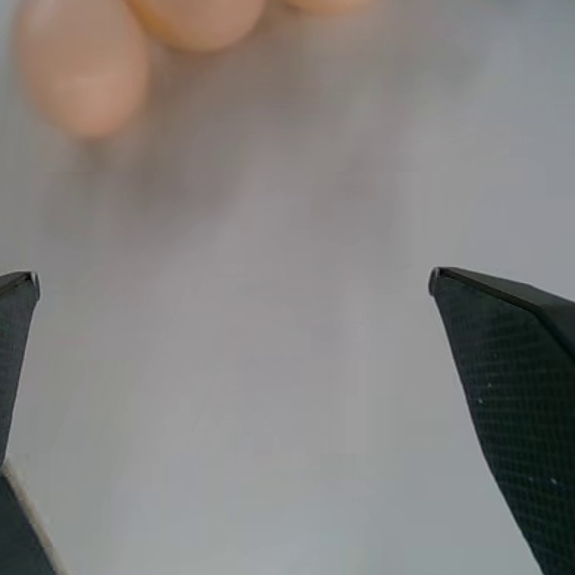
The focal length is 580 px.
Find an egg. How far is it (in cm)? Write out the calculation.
Position in the image: (81, 44)
Opposite edges: (26, 90), (134, 18)
Size in the image = √((134 - 26)² + (90 - 18)²) = 130 px
Actual size ≈ 3.7 cm
Distance = focal length × actual size / size in the image = 580 × 3.7 / 130 = 16.5 cm
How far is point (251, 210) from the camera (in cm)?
17.0
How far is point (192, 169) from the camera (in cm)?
17.7
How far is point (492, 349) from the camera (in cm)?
8.3
